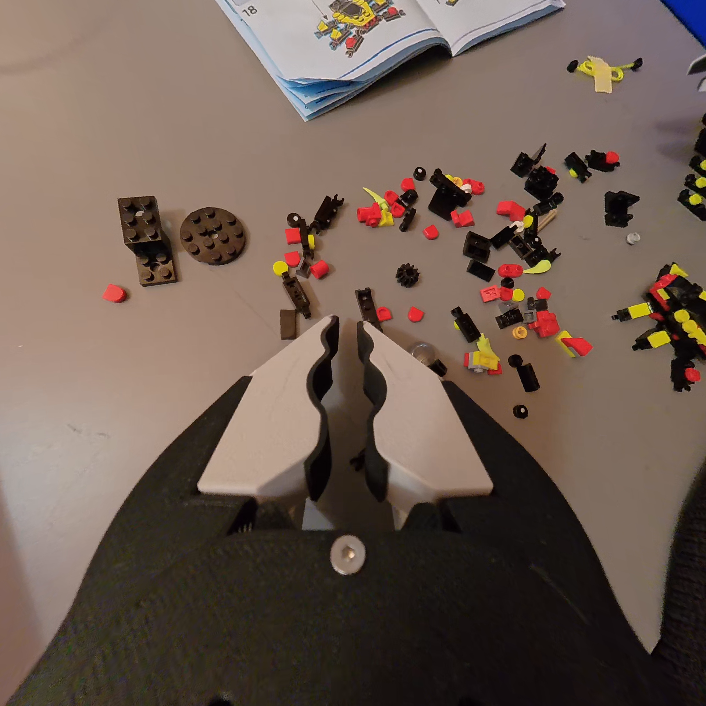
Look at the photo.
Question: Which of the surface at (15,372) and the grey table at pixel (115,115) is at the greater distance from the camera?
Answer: grey table at pixel (115,115)

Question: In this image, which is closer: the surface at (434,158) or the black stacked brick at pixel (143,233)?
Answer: black stacked brick at pixel (143,233)

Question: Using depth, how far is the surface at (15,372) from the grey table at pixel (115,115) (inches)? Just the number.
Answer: 5.6

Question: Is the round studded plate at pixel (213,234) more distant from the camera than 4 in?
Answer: Yep

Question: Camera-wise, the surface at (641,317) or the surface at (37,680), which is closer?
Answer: surface at (37,680)

